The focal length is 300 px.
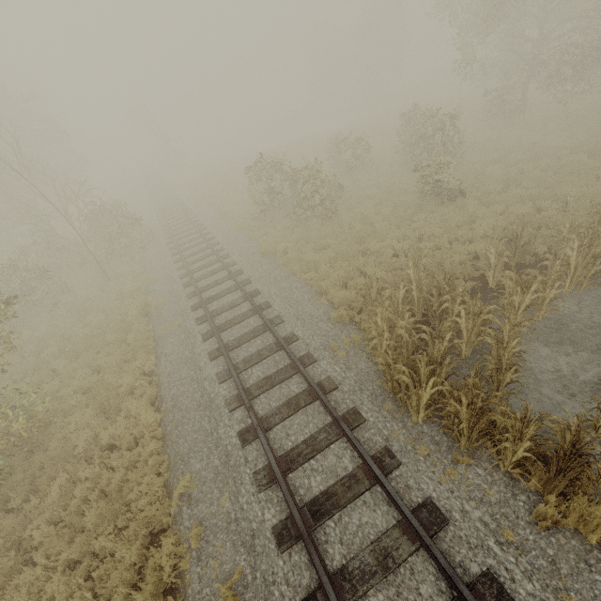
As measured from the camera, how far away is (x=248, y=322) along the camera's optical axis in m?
9.89

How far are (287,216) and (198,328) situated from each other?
9624 mm

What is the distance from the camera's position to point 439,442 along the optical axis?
18.7ft

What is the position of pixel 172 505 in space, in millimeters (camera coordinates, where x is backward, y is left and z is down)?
(-6125, 2613, 4182)

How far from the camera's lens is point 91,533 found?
6289 mm

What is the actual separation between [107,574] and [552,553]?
7533 millimetres

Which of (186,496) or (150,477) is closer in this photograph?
(186,496)

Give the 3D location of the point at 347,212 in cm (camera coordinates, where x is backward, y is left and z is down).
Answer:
(-1553, -245, -454)

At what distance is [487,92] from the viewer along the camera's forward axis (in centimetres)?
2117

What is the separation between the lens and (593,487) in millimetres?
5156

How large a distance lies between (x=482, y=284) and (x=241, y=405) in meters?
8.18

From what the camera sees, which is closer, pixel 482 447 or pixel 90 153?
pixel 482 447

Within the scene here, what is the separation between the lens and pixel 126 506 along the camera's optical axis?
6.81m

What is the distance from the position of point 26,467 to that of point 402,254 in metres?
13.3

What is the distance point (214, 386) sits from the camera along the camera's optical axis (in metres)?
8.05

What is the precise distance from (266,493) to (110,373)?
755 centimetres

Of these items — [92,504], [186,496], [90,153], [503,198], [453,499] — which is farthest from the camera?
[90,153]

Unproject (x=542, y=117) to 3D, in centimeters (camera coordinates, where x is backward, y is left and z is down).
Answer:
(-2027, -1631, -1232)

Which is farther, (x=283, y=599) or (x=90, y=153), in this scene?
(x=90, y=153)

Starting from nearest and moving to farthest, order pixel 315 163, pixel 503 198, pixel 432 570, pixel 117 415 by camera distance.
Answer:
pixel 432 570 < pixel 117 415 < pixel 503 198 < pixel 315 163

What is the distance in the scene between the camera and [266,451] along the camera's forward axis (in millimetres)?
6023

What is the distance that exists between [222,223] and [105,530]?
1588 cm
